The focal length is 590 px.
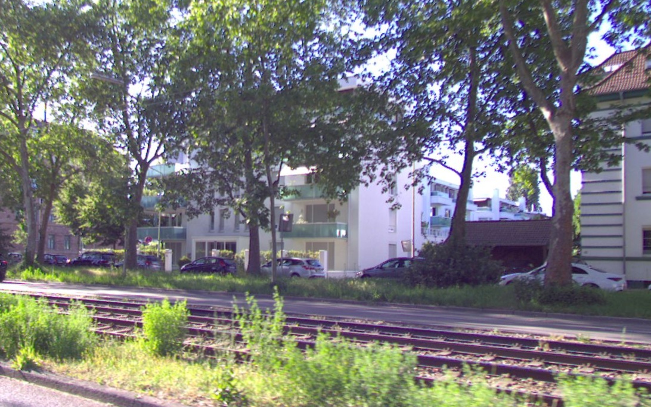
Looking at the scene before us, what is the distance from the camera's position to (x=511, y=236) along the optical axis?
132 ft

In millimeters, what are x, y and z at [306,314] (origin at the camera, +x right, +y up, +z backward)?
(-458, -2555, -14060)

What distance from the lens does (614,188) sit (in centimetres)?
3750

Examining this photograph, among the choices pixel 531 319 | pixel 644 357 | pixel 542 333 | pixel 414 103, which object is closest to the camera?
pixel 644 357

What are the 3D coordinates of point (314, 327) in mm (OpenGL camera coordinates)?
(-251, -2556, -12643)

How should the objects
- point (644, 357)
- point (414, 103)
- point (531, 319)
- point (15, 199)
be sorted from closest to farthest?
point (644, 357) → point (531, 319) → point (414, 103) → point (15, 199)

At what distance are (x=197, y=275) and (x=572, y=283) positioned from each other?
62.5 ft

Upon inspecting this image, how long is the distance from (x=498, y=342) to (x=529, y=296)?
331 inches

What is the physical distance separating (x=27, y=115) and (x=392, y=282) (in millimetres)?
24909

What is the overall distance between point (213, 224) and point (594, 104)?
37.8m

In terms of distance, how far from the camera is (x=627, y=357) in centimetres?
991

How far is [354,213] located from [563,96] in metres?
23.4

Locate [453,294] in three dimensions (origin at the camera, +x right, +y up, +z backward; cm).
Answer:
(413, -293, -2063)

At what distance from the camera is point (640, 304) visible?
59.0 feet

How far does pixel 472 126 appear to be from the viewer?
89.0 ft

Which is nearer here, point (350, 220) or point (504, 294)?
point (504, 294)

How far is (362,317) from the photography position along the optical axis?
14.1m

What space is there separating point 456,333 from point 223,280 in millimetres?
19058

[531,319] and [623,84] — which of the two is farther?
[623,84]

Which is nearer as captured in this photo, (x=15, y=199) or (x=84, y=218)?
(x=15, y=199)

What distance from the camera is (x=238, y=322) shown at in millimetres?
12093

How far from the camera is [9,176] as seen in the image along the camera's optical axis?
38939 millimetres

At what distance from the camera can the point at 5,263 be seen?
2889cm
